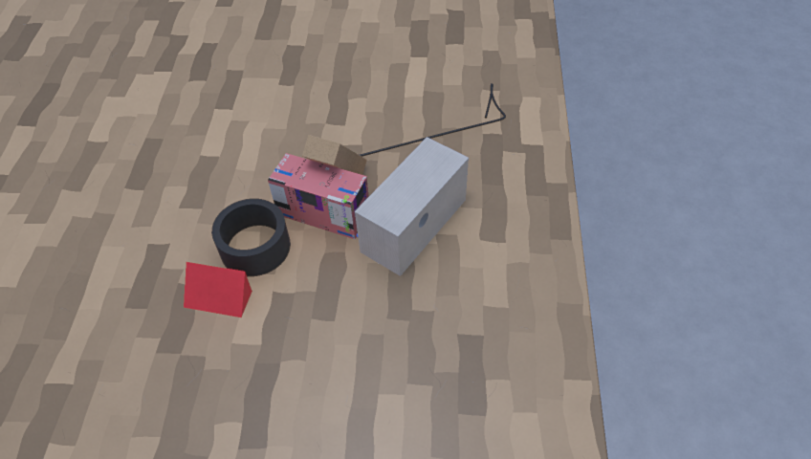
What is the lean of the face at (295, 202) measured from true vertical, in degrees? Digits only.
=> 0
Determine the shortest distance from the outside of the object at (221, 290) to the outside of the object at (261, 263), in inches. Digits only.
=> 0.8
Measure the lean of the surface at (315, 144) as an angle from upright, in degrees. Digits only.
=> 55
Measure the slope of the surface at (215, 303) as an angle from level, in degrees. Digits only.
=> 48
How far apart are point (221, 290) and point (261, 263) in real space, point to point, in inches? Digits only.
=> 2.4
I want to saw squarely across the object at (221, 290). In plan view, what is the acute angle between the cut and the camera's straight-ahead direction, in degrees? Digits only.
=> 12
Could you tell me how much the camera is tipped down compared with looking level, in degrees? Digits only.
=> 53
